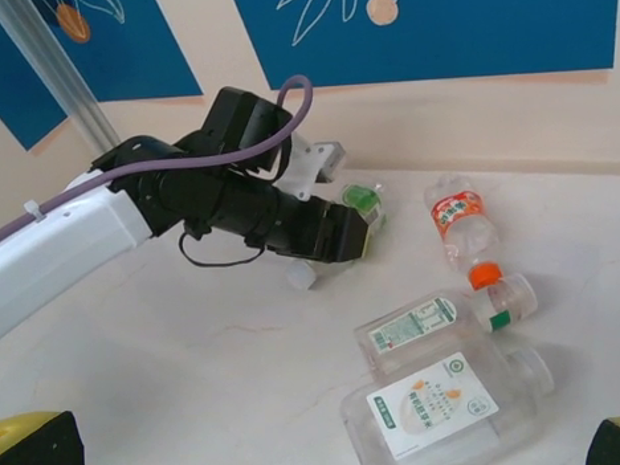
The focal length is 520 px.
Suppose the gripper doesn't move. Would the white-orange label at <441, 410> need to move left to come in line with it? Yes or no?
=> Yes.
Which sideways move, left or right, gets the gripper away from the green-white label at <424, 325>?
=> Left.
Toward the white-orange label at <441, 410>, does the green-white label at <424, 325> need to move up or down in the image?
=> Down.
